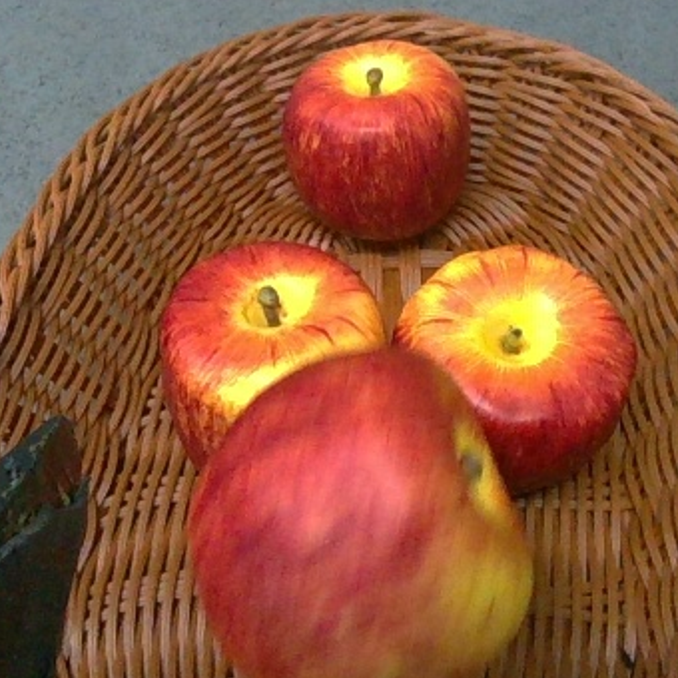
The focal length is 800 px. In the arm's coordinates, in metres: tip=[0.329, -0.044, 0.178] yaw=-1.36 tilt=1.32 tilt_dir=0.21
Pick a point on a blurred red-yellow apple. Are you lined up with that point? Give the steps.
Blurred red-yellow apple: at (355, 533)
Going straight down, the gripper lands at: (374, 577)
Error right in the image ≈ -0.003 m
Error up in the image ≈ 0.006 m
Image right, in the arm's axes = (cos(yaw), sin(yaw)) = (cos(-1.36), sin(-1.36)) = (0.209, -0.978)
Image up, in the arm's axes = (-sin(yaw), cos(yaw)) = (0.978, 0.209)
Move = error right * image right + error up * image up = -0.003 * (0.209, -0.978) + 0.006 * (0.978, 0.209) = (0.005, 0.004) m
Goal = tip + move = (0.329, -0.044) + (0.005, 0.004) = (0.334, -0.040) m
Distance to move = sqrt(0.005^2 + 0.004^2) = 0.006 m
Lined up (within 0.02 m)? 0.006 < 0.02, so yes
